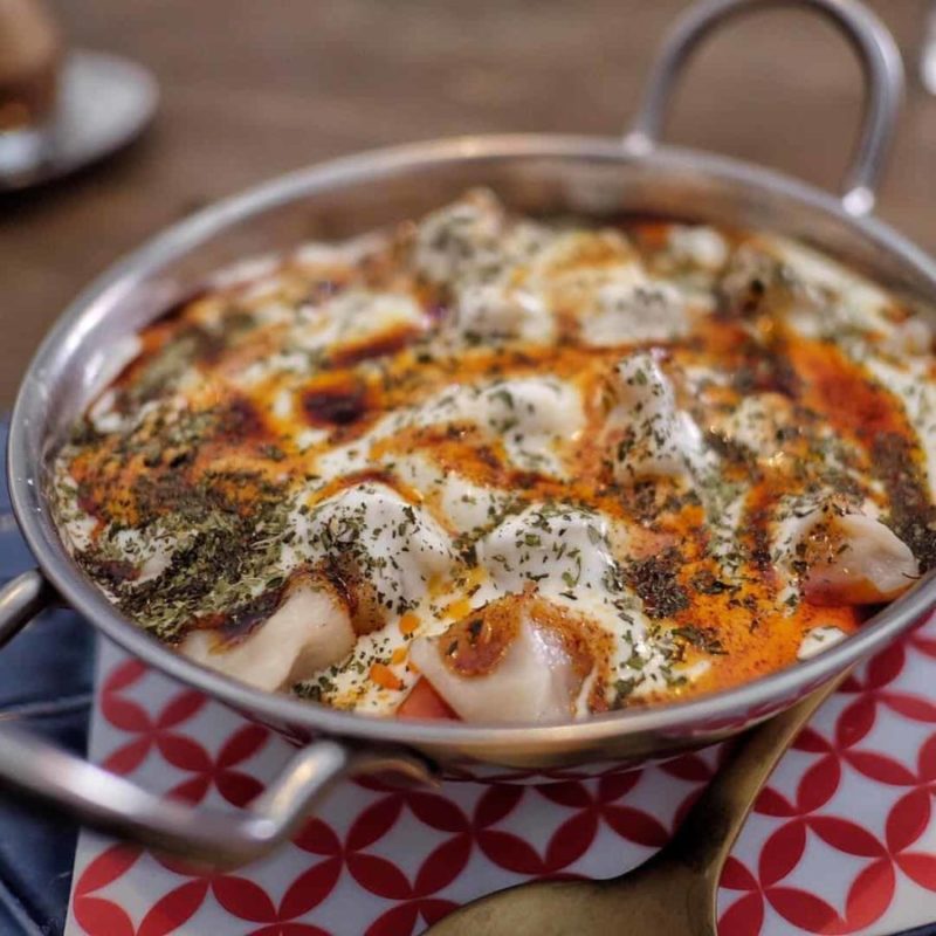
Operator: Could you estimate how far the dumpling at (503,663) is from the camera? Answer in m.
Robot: 0.306 meters
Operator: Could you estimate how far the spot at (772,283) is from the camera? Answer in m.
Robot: 0.400 meters
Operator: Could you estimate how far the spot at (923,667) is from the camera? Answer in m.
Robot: 0.352 meters
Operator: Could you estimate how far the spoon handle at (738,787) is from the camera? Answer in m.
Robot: 0.319 meters
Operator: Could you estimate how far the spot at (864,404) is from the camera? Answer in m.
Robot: 0.379 meters
